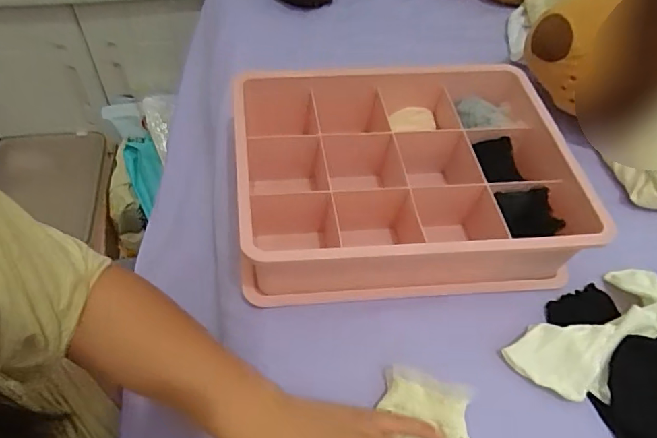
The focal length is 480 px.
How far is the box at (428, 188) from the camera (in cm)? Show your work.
Edges: (236, 233), (606, 211)
Real size ≈ 34.5 cm
Size in the image = √((606 − 236)² + (233 − 211)²) = 371 px
Distance from the camera = focal length × real size / size in the image = 480 × 34.5 / 371 = 44.6 cm
